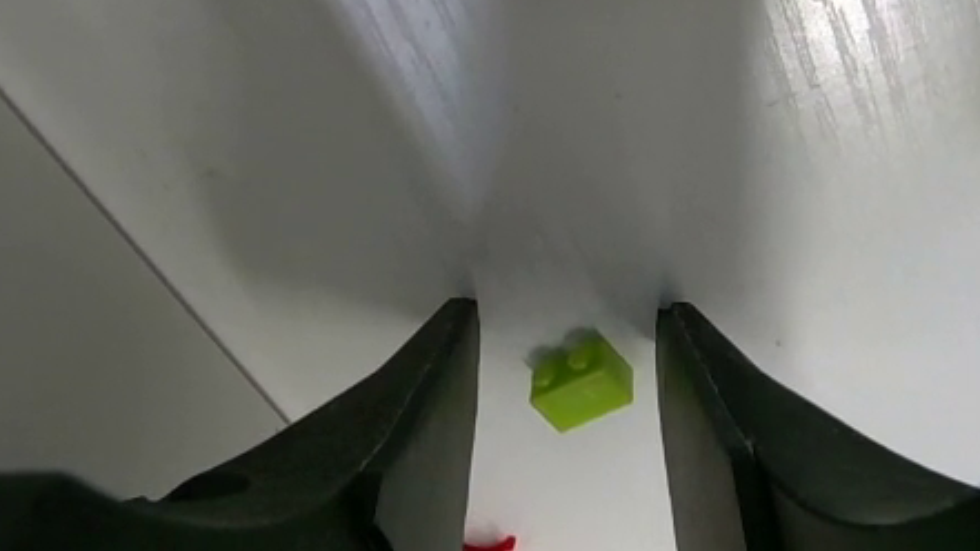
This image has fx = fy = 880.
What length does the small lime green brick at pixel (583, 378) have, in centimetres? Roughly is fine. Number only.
2

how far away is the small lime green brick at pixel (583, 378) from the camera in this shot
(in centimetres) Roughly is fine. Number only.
15

